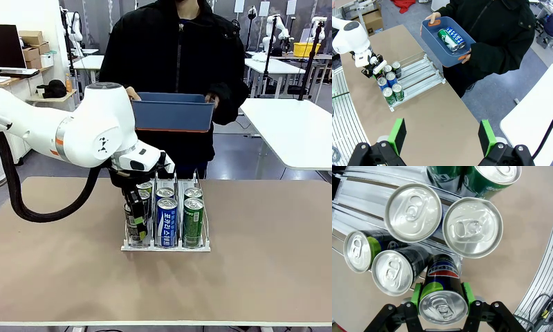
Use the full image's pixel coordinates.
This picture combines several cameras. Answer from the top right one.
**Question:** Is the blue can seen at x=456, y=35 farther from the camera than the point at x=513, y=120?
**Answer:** no

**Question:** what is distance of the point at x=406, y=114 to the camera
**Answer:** about 74.9 centimeters

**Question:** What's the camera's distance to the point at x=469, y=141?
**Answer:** about 73.1 centimeters

